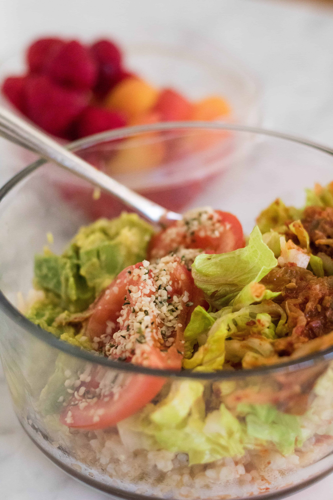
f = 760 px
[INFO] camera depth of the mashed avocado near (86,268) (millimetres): 259
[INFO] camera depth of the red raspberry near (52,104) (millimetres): 324
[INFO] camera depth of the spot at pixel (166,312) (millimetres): 216
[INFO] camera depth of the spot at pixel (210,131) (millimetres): 295
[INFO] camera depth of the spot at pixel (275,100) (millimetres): 412
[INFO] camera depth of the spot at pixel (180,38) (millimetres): 417
